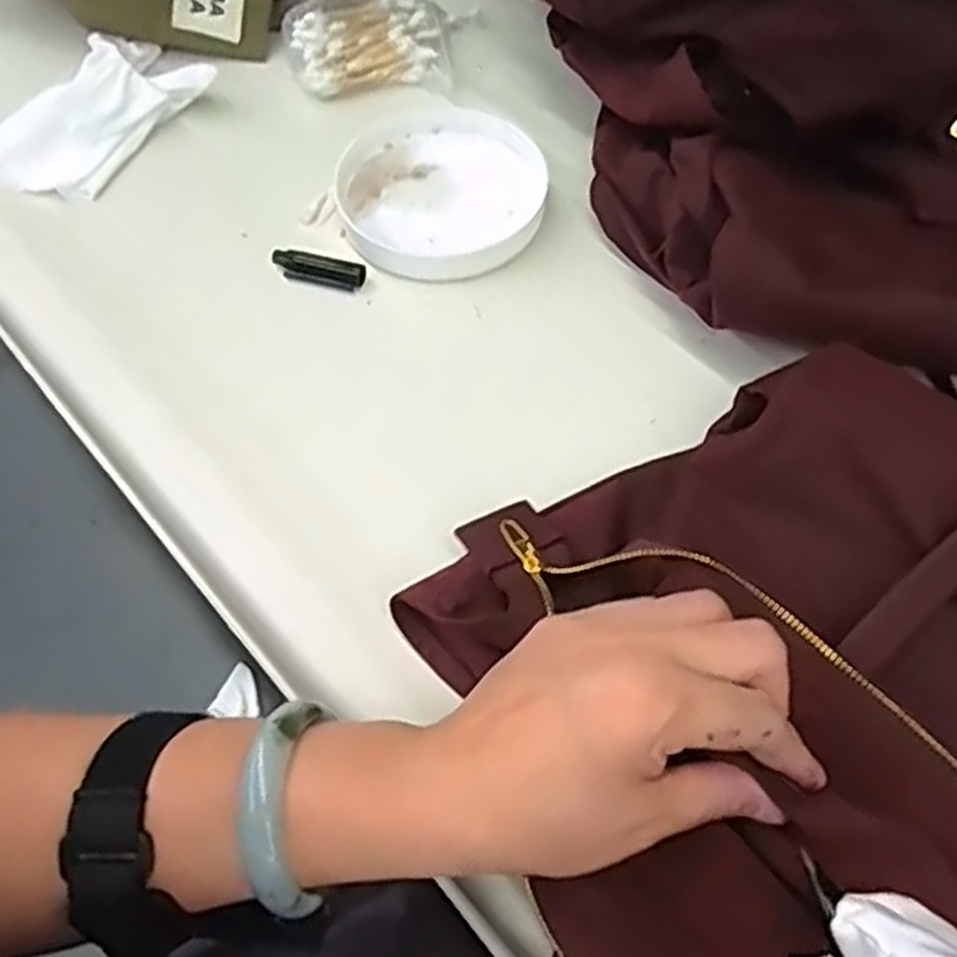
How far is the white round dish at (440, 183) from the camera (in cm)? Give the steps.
Opposite edges: (333, 193), (548, 193)
Real size: about 11.9 cm
Apparent size = 548 - 333 = 215 px
Focal length: about 870 px
Distance = focal length * real size / apparent size = 870 * 11.9 / 215 = 48.2 cm
